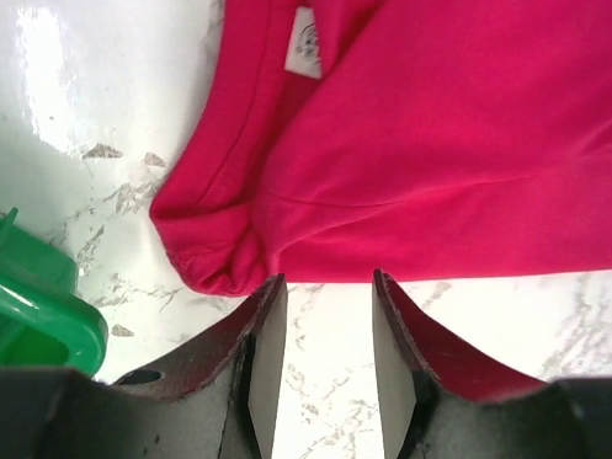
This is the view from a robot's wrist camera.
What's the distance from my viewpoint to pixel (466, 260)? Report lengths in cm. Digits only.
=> 26.5
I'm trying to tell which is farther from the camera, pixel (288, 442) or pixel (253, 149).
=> pixel (288, 442)
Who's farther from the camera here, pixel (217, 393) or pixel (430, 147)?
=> pixel (430, 147)
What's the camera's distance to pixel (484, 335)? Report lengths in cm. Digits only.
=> 32.0
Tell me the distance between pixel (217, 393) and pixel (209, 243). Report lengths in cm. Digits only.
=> 15.9
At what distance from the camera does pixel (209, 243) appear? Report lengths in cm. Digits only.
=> 22.2
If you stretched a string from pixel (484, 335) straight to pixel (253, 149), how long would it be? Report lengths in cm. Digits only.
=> 20.9
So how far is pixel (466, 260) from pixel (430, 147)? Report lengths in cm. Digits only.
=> 7.5
